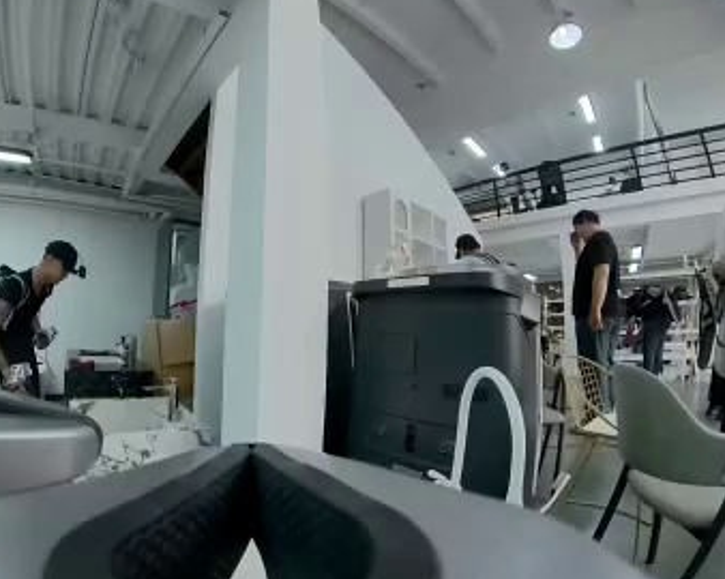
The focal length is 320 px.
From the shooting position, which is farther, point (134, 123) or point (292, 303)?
point (134, 123)

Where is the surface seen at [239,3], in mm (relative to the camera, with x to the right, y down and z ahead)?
(-492, -1413, 1183)

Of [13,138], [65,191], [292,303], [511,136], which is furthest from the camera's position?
[511,136]

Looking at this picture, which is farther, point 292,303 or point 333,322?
point 333,322

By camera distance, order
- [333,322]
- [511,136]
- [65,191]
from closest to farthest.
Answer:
[333,322] → [65,191] → [511,136]

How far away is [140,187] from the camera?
2921mm

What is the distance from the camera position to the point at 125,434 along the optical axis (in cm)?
72.8

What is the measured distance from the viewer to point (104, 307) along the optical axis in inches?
108.11

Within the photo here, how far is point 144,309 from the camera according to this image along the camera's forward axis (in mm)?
3077

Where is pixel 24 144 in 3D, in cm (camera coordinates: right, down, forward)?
(-284.0, -133.2, 165.3)

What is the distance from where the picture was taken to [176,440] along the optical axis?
0.848 meters

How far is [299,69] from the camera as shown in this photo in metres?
0.937

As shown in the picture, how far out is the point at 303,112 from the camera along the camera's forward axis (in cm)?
93.4

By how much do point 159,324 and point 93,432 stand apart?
1708 millimetres

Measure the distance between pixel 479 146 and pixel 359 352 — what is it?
246.02 inches

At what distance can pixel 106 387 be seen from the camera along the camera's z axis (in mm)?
1259

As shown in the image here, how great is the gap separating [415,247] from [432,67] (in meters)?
4.404

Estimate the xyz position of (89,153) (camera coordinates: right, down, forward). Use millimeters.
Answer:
(-2552, -1375, 2224)

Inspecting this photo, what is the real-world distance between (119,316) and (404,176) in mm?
3350

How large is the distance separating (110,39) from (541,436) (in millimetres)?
2902

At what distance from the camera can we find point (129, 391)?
134.4 centimetres

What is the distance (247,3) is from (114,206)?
3.029m

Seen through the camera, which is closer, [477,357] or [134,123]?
[477,357]
